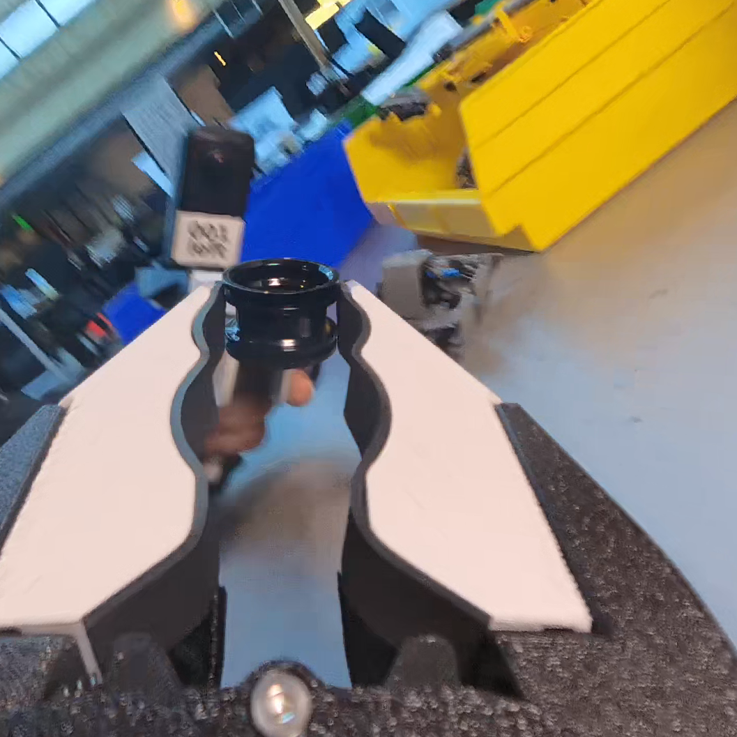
- Give an estimate of the distance between point [512, 210] and point [654, 643]. Give it in cm.
- They're about 29.5 centimetres apart.
- Give an estimate of the distance between point [419, 119] and point [79, 430]. Give it in cm.
- They're about 47.5 centimetres apart.
- Give an estimate of the distance between point [276, 633] and point [375, 264]. Give it in cm.
- They're about 35.7 centimetres apart.
- From this vantage point, how far off is point [654, 643]? Give it in cm.
- Around 6.7 centimetres.
- Estimate the camera's range to point [419, 119]. Give it in cm.
- Around 48.9 centimetres.
- Is point [79, 430] located more distant from the camera compared to point [375, 264]? Answer yes or no.
- no
- whats closer to the camera point [276, 633] or point [512, 210]
- Point [276, 633] is in front.
